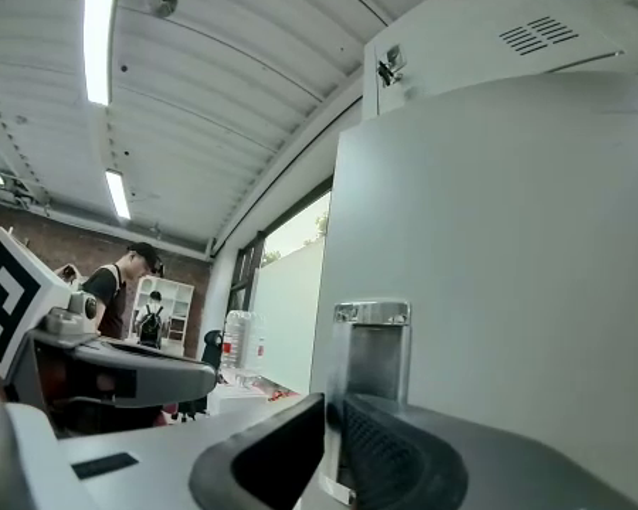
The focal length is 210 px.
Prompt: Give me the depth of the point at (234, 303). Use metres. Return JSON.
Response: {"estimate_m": 3.222}

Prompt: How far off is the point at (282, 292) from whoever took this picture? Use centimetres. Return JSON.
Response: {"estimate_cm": 202.6}

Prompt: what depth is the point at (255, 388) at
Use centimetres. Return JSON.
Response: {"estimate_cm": 112.6}

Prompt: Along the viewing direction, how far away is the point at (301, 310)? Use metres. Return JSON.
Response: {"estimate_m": 1.670}

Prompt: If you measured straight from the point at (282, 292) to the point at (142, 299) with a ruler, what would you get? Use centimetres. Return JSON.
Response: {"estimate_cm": 291.5}

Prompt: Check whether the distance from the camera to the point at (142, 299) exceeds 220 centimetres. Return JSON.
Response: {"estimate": true}

